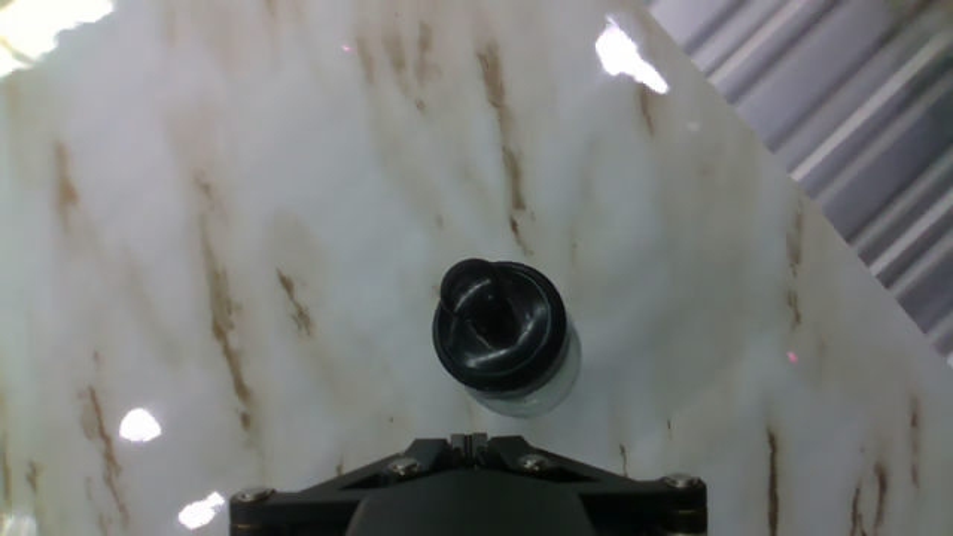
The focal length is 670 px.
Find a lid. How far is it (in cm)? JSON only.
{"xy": [501, 310], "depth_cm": 28.4}
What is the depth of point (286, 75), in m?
0.402
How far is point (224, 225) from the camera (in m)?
0.405
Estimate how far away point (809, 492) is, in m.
0.437
